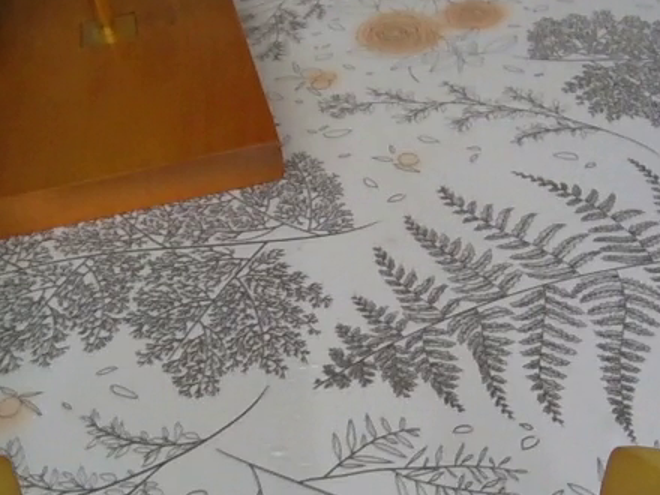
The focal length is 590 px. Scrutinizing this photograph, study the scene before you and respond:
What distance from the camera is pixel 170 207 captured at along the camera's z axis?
21.4cm

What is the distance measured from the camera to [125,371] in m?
0.17

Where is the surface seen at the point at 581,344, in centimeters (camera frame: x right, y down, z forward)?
(7.2, 2.8, 17.1)

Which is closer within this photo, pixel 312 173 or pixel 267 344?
pixel 267 344

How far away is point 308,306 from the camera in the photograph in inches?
7.18

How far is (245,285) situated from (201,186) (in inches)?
1.85

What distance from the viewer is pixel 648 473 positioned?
8.4cm

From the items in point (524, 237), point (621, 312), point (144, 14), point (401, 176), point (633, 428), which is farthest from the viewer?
point (144, 14)

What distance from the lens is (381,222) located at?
0.672ft

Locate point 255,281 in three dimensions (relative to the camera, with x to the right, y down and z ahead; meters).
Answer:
(-0.024, 0.011, 0.190)

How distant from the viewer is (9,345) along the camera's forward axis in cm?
17.7

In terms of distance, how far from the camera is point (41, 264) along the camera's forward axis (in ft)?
0.65

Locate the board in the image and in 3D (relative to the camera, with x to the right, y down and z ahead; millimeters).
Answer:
(105, 72), at (-94, -73, 242)

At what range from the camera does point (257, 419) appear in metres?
0.16

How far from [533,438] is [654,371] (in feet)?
0.14

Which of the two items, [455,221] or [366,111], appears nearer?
[455,221]

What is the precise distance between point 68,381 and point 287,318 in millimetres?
67

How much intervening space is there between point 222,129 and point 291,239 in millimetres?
50
